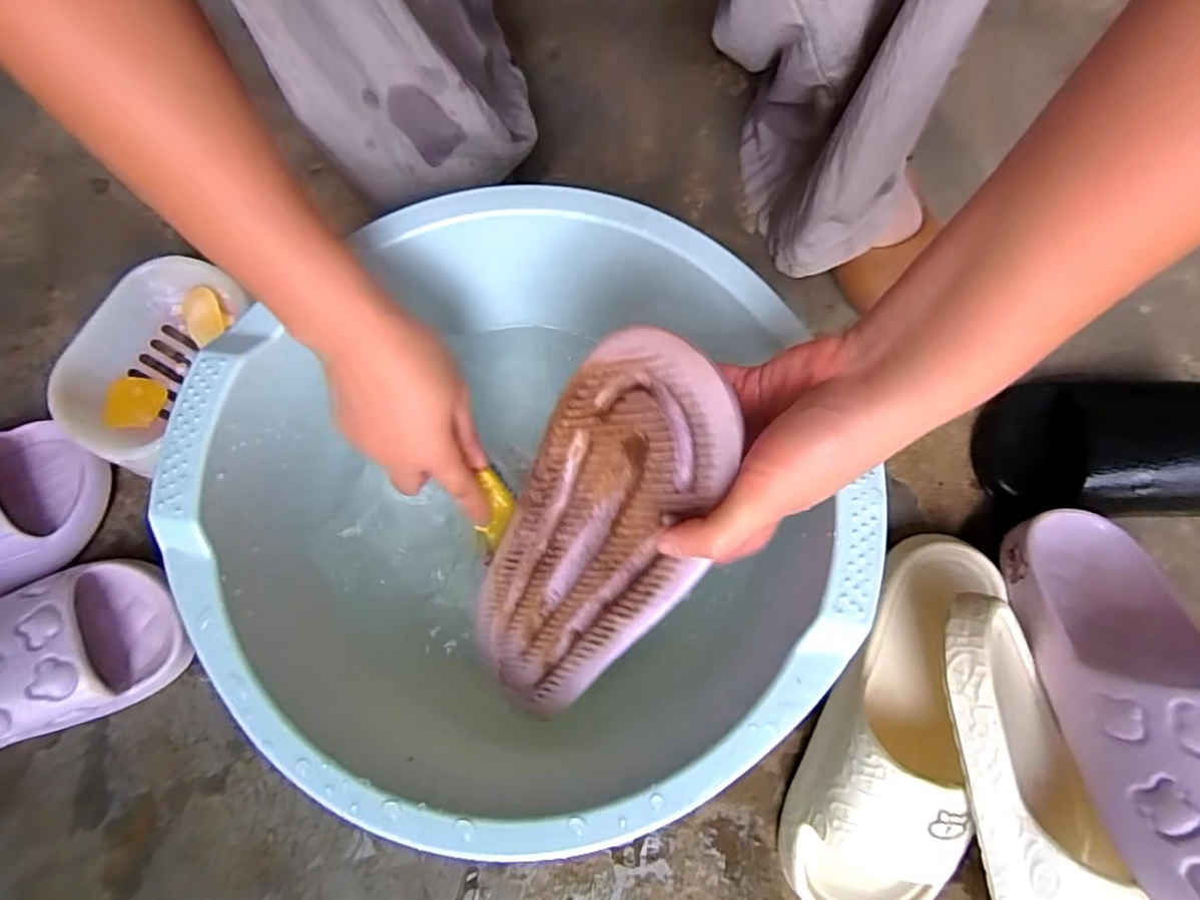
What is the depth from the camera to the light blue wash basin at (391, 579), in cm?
37.6
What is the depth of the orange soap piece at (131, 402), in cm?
46.2
